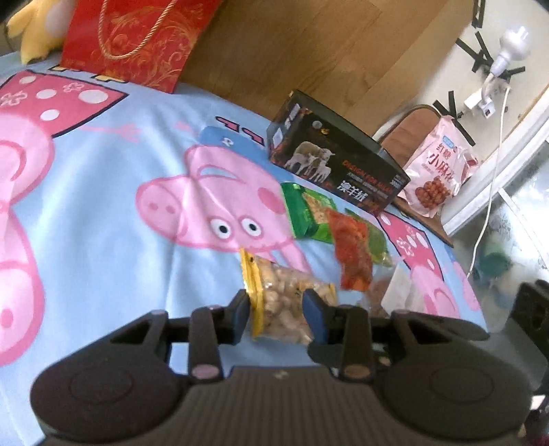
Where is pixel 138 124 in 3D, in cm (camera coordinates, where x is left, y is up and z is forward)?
(14.7, 11.5, 21.5)

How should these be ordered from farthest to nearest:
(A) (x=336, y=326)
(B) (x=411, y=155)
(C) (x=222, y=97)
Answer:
(B) (x=411, y=155)
(C) (x=222, y=97)
(A) (x=336, y=326)

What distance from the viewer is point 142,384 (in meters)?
0.05

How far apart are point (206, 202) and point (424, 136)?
538mm

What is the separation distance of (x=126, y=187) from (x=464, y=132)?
74.3cm

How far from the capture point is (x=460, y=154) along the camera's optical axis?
463 mm

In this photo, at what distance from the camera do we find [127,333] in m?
0.07

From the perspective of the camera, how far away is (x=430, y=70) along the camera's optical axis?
0.38 meters

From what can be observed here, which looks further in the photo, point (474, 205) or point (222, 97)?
point (474, 205)

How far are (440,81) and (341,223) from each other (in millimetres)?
467

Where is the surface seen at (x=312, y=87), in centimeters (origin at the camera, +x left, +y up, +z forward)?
(-5.9, 28.1, 42.5)

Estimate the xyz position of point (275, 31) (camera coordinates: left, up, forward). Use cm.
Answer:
(1.1, 34.6, 33.2)

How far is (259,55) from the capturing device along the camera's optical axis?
36.4 centimetres

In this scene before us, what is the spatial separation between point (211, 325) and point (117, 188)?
0.14 m

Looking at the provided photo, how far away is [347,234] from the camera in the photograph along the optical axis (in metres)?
0.25

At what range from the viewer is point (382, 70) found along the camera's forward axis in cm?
38.9

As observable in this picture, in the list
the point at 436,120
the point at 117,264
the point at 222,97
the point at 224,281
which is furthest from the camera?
the point at 436,120

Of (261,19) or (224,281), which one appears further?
(261,19)

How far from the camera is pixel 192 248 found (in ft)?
0.55

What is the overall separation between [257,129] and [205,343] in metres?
0.34

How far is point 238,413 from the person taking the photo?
4.4 cm

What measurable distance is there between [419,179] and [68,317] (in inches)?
23.98

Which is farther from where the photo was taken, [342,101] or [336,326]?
[342,101]
